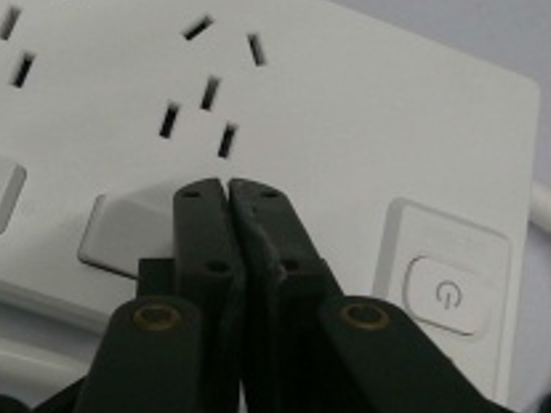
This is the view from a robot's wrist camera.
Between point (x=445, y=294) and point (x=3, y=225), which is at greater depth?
Point (x=445, y=294) lies farther out.
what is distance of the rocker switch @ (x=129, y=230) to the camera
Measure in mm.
That's 107 millimeters.
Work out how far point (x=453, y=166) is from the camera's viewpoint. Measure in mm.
Estimated at 135 millimeters.
